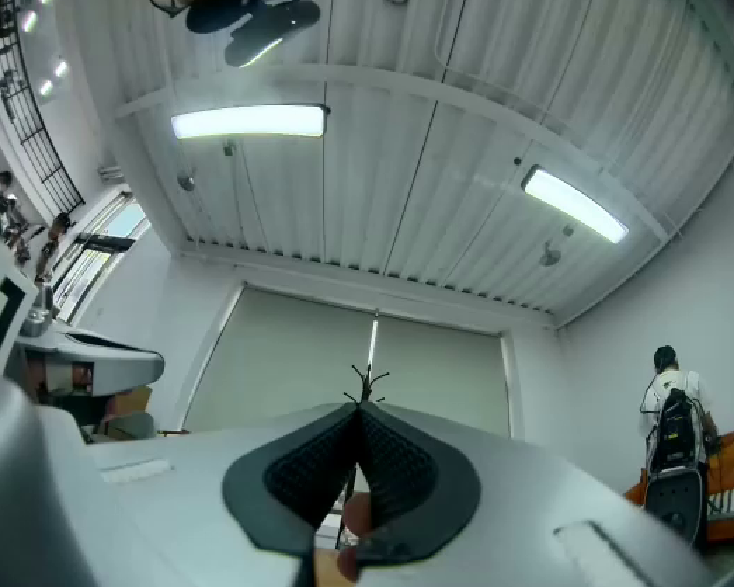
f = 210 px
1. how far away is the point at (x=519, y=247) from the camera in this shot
6.0 feet
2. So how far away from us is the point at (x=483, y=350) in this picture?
7.9 feet
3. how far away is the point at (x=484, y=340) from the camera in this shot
8.2 feet
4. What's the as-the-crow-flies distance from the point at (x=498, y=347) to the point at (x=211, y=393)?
11.2 feet
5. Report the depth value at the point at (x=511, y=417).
6.4 feet
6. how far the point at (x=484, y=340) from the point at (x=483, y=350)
0.5 feet
